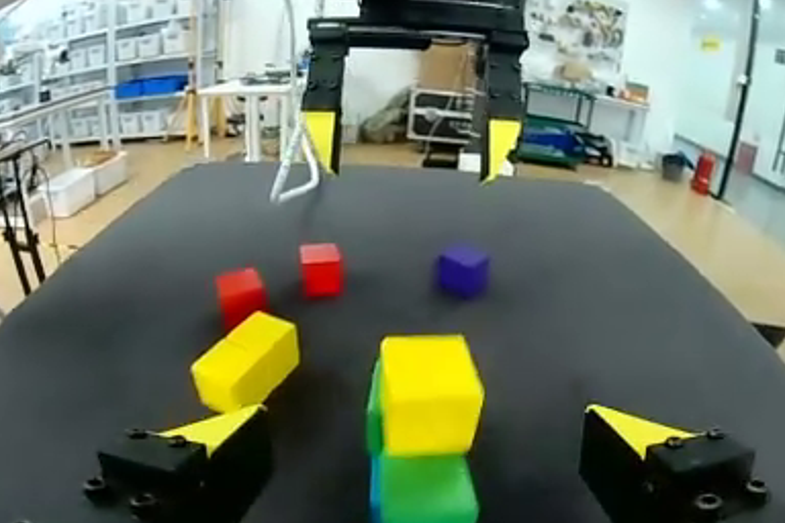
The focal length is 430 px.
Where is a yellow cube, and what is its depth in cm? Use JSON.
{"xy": [432, 389], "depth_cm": 12.8}
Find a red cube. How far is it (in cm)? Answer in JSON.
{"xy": [321, 260], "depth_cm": 31.6}
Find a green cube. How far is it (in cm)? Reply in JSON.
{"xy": [426, 491], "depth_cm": 12.6}
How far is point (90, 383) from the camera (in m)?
0.200
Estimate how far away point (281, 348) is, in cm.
23.4
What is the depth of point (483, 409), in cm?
23.9
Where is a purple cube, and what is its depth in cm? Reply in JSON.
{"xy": [463, 266], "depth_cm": 33.6}
